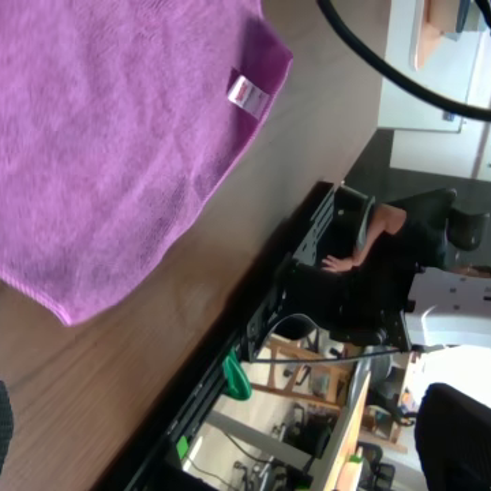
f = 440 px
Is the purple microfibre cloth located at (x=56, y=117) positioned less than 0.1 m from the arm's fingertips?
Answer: no
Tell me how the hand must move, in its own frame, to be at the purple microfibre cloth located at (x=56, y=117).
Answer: Measured from the fingertips in the tool frame, the purple microfibre cloth located at (x=56, y=117) lies 0.075 m to the left, 0.033 m up and 0.154 m forward.
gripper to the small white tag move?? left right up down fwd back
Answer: The move that takes the tool tip to the small white tag, in its own frame, is 0.030 m to the right, 0.024 m up and 0.301 m forward.
